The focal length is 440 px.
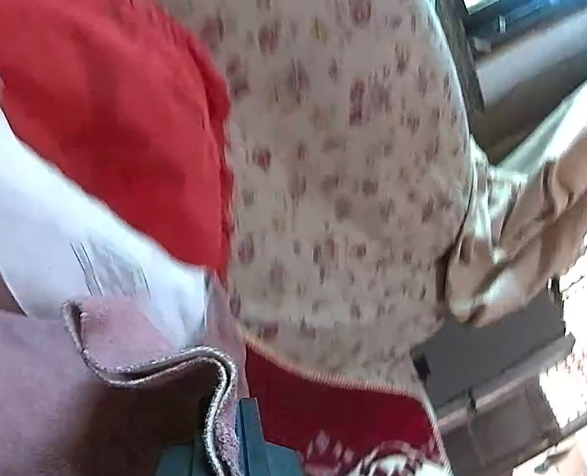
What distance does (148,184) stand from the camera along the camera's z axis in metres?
0.246

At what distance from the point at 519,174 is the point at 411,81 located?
521 mm

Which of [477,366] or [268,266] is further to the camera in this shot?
[477,366]

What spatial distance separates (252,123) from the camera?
0.450m

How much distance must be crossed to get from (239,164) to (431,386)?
945mm

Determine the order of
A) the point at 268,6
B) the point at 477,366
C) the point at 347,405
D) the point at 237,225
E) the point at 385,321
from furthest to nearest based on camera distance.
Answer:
the point at 477,366, the point at 385,321, the point at 347,405, the point at 237,225, the point at 268,6

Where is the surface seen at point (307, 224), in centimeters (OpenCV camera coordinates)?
(1.8, -1.7, 55.9)

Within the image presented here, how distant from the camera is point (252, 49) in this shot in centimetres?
39.7

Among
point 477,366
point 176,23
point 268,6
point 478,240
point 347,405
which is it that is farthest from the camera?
point 477,366

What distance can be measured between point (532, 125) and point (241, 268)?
109.5 centimetres

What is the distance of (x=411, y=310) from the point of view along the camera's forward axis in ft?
2.641

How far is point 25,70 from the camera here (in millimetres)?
173

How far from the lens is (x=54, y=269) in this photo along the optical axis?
0.176m

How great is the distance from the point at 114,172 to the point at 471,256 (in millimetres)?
757

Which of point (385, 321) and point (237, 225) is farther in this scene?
point (385, 321)

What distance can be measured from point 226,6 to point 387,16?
20.5 centimetres

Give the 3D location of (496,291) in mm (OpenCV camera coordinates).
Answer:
(439, 97, 864)

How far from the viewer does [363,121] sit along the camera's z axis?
52.0cm

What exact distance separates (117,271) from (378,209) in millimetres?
477

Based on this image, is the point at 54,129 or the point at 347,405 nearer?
the point at 54,129

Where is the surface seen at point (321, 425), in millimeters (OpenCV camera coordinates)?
(42, 237, 522)

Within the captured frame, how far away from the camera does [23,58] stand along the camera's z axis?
171 millimetres

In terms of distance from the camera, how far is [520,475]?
12.218 feet
